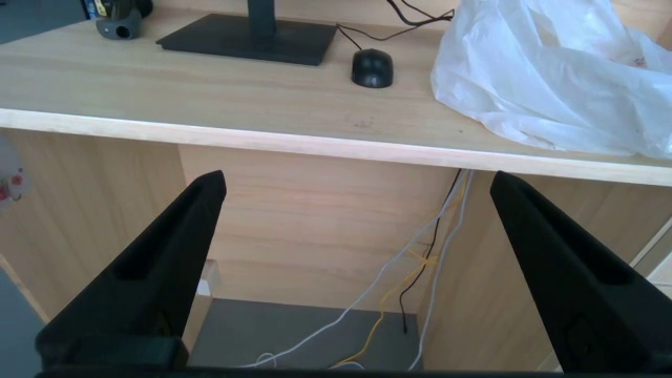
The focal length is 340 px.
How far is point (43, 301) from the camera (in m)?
0.48
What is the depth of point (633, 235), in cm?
38.9
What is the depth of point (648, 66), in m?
0.38
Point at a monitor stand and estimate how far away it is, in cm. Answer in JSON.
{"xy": [255, 37], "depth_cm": 48.7}
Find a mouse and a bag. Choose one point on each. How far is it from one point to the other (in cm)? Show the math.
Mouse: at (372, 61), depth ≈ 39.6 cm
Bag: at (553, 74), depth ≈ 28.0 cm
Offset in the image plane ≈ 14.8 cm
Depth offset = 39.6 - 28.0 = 11.6 cm
Total distance = √(offset in the image plane² + depth offset²) = √(14.8² + 11.6²) = 18.8 cm
